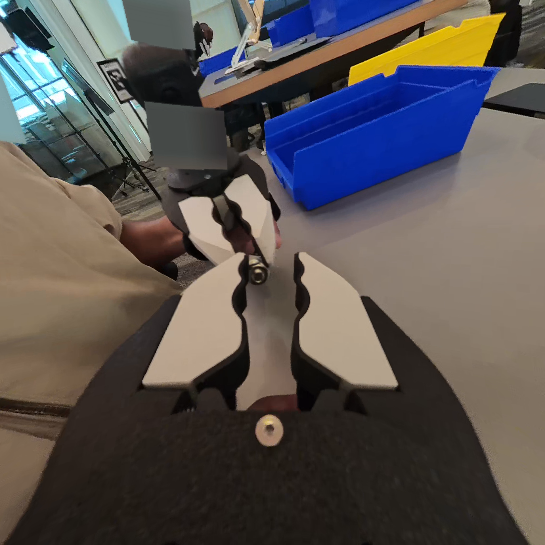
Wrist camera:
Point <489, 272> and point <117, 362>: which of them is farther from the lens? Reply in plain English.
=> That's point <489, 272>.
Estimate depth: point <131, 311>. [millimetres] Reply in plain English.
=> 264 millimetres or so.
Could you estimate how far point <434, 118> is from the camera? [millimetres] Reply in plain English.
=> Looks like 311 millimetres.
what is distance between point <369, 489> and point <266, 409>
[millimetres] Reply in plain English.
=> ~174 millimetres
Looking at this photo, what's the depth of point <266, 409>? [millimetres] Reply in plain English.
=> I'd estimate 195 millimetres.
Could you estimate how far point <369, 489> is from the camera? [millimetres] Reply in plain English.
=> It's 41 millimetres away.
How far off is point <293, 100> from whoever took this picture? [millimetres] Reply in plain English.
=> Maybe 2849 millimetres.
